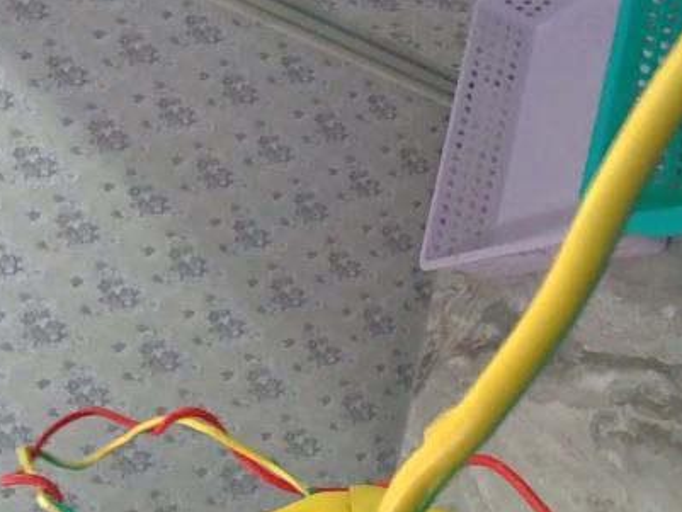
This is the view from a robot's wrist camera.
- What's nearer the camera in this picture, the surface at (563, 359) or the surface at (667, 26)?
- the surface at (667, 26)
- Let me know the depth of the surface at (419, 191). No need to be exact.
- 0.93 meters
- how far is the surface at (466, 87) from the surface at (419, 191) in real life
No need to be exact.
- 0.21 meters
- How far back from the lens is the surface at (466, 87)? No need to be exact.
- 0.74 meters
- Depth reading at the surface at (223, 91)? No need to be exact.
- 0.84 meters
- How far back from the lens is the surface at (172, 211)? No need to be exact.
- 0.79 meters
